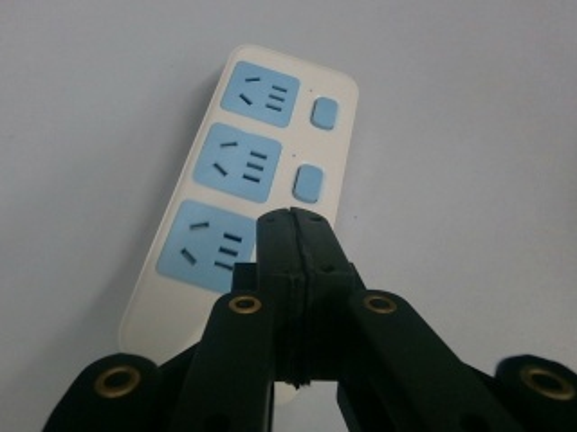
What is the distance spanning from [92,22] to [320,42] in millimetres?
141

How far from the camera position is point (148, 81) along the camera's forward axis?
0.703ft

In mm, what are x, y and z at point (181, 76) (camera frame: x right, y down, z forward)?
(-62, -81, 221)

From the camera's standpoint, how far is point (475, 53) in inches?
11.32

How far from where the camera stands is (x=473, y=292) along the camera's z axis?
21.0 centimetres

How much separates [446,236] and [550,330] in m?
0.068

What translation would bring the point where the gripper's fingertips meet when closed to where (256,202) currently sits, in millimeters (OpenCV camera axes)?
(-13, -13, 54)

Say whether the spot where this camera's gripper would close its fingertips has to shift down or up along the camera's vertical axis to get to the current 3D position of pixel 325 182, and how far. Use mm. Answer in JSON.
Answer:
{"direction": "up", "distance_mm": 23}

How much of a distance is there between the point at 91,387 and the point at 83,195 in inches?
5.88

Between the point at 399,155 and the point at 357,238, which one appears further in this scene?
the point at 399,155

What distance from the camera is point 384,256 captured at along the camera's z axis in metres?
0.205

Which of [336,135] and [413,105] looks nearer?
[336,135]

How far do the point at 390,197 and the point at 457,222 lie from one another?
0.040 m

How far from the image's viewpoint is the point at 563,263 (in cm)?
23.1

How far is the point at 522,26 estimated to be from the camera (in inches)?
12.29

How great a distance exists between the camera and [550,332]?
0.211 meters

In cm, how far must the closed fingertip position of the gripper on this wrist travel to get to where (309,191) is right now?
6.4

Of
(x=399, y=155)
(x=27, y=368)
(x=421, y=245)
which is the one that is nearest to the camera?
(x=27, y=368)

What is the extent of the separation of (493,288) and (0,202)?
9.73 inches

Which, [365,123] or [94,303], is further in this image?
[365,123]

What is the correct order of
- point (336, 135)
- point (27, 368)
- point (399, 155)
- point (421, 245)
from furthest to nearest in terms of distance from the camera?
point (399, 155)
point (421, 245)
point (336, 135)
point (27, 368)

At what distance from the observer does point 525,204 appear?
242mm

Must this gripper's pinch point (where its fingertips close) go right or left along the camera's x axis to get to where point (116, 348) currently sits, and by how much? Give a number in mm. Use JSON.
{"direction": "left", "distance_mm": 71}

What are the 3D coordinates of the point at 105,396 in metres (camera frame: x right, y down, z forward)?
(-0.025, 0.025, 0.052)

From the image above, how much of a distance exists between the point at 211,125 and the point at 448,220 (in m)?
0.138

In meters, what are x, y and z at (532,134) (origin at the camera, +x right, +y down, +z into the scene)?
(0.157, -0.053, 0.267)

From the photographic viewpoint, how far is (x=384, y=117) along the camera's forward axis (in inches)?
9.60
